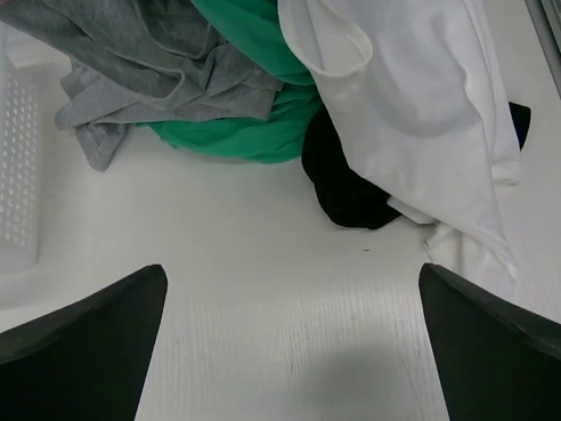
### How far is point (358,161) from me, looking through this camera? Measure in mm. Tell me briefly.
Measured from the camera, point (358,161) is 303mm away.

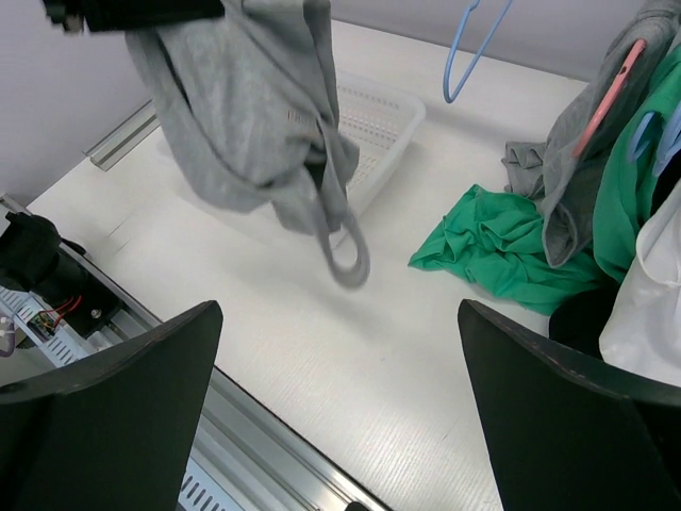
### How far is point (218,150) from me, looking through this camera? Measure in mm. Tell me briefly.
Measured from the camera, point (218,150) is 314mm away.

